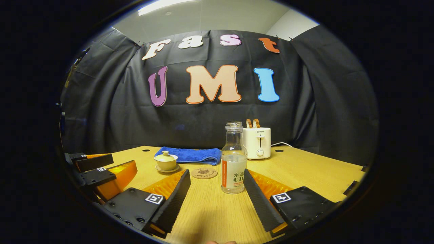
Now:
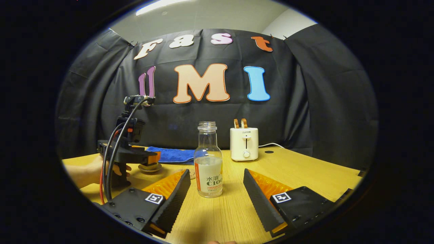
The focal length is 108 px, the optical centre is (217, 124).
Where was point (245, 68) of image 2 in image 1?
[255, 70]
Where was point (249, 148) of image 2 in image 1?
[262, 147]
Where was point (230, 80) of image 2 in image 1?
[241, 81]
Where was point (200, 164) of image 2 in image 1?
[228, 162]
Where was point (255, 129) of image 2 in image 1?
[268, 129]
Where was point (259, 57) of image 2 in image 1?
[267, 58]
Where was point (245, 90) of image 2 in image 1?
[256, 91]
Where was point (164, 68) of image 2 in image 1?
[175, 68]
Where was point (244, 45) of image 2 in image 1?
[253, 47]
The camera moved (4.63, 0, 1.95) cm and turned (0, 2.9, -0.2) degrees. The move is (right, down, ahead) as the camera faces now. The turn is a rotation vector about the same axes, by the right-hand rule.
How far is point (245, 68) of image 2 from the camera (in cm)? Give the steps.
Match in image 1: (255, 70)
Lens distortion: too large to triangulate
Depth by eye ~ 66.6 cm
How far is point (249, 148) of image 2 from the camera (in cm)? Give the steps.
Match in image 1: (262, 147)
Lens distortion: too large to triangulate
Depth by eye ~ 45.3 cm
